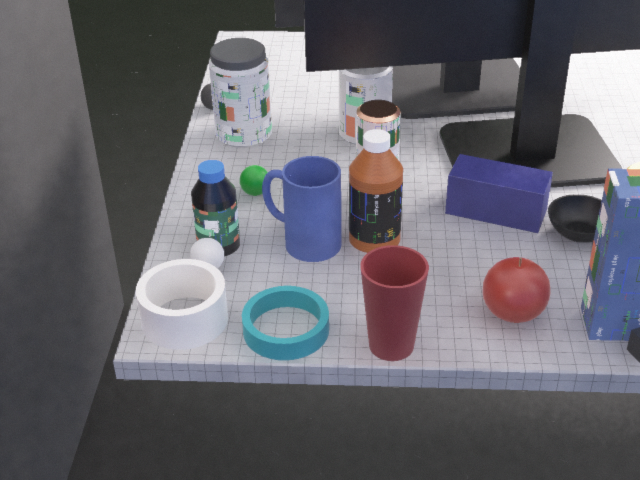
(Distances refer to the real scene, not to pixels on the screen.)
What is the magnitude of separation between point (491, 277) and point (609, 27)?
0.404 meters

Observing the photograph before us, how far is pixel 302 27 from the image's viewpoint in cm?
315.4

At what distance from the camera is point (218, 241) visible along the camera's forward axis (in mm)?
1135

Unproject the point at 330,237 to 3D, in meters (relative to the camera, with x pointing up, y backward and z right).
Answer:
(0.003, -1.126, 0.012)

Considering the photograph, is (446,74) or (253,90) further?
(446,74)

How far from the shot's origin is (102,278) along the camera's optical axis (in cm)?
189.1

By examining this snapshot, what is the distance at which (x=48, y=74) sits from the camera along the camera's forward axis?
155.4cm

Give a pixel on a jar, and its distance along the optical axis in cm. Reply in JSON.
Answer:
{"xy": [240, 92], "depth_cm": 128.8}

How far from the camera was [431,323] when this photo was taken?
1.050 metres

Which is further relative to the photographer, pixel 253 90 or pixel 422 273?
pixel 253 90

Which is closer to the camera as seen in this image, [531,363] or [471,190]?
[531,363]

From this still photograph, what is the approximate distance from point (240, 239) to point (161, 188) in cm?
128.1

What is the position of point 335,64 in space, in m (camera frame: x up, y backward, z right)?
(0.219, -1.201, 0.019)

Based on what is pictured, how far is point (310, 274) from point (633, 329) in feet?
1.188

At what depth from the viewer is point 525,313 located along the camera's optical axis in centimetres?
101.4

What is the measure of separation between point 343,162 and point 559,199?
29.8 centimetres

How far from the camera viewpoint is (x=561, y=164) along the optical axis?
1281 millimetres

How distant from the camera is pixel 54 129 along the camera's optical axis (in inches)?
62.55

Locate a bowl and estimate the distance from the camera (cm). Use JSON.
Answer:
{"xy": [575, 216], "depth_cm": 119.2}
